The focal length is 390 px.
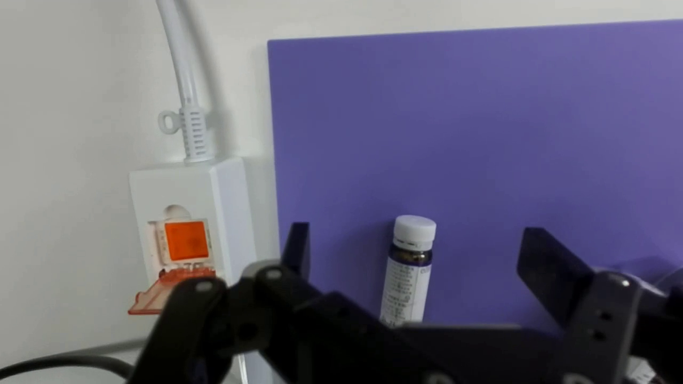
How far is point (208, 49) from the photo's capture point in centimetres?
21.7

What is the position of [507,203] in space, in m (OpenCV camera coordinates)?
(0.091, 0.005, 0.217)

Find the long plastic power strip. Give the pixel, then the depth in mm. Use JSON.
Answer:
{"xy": [230, 224], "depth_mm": 207}

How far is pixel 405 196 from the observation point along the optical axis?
0.729 feet

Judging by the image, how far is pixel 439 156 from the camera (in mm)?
215

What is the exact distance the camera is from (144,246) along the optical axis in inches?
8.04

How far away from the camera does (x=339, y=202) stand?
227 mm

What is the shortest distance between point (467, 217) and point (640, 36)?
0.400ft

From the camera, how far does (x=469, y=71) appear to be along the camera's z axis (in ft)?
0.670

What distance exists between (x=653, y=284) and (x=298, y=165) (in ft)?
0.681

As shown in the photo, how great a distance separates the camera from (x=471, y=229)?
0.223 meters

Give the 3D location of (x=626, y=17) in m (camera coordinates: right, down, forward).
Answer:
(0.138, -0.086, 0.192)

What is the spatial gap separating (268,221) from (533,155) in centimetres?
15.4

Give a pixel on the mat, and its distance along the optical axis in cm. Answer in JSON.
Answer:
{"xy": [470, 107], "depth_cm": 20.8}

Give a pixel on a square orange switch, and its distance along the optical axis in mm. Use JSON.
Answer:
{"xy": [187, 241], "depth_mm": 205}

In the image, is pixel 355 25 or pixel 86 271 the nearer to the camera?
pixel 355 25

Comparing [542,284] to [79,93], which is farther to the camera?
[79,93]

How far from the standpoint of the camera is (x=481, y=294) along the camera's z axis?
0.231 m

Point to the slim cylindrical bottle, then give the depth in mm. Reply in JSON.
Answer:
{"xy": [408, 274], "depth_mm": 207}

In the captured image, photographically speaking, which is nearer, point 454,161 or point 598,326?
point 598,326

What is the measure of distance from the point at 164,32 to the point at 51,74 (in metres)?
0.075
